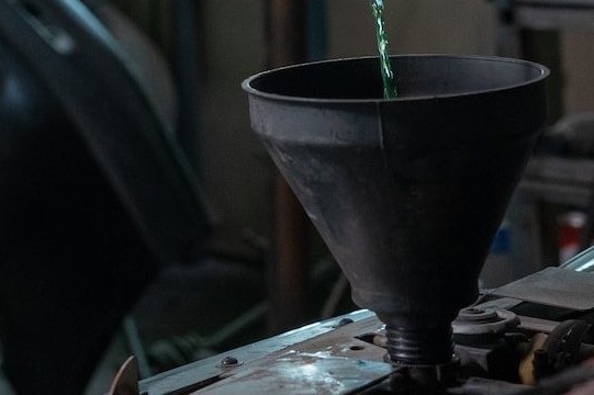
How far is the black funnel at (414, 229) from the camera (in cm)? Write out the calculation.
Edge pixels: (402, 54), (404, 368)
Physical size ≈ 21.0 cm
Apparent size = √((404 - 402)² + (368 - 54)²) = 314 px
Focal length ≈ 1370 px
Distance from the camera = focal length · physical size / apparent size = 1370 · 21.0 / 314 = 91.6 cm
